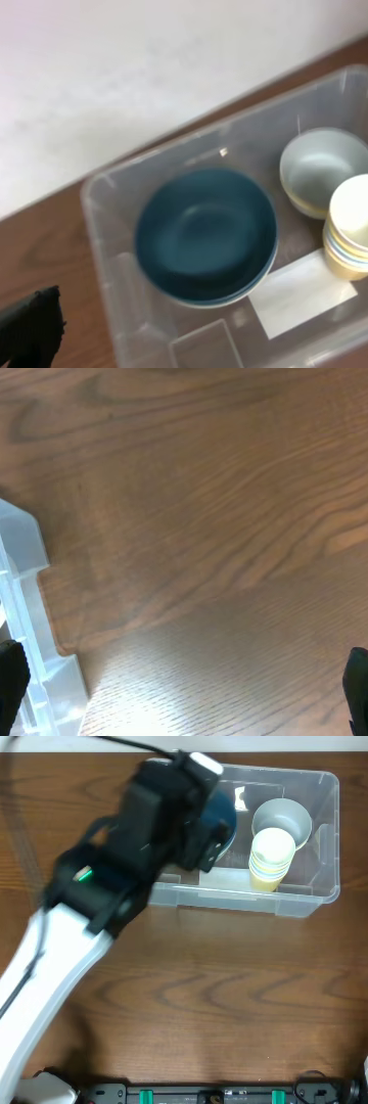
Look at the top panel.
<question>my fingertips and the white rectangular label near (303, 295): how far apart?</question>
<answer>I estimate 35.6 centimeters.</answer>
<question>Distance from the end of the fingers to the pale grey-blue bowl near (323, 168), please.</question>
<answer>I estimate 41.4 centimeters.</answer>
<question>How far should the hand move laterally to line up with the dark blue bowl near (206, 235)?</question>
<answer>Best guess: 0.8 centimeters left.</answer>
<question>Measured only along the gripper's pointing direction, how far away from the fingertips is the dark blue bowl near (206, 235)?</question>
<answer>It's 28.5 centimeters.</answer>
